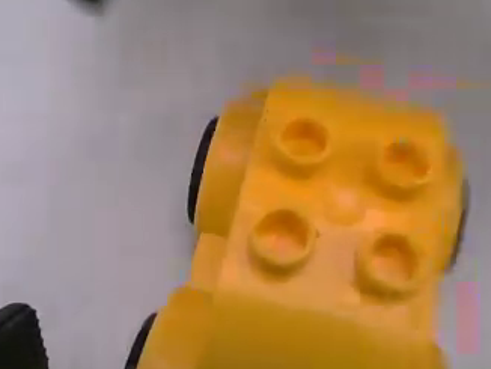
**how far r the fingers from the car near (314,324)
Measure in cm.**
The car near (314,324) is 1.0 centimeters away.

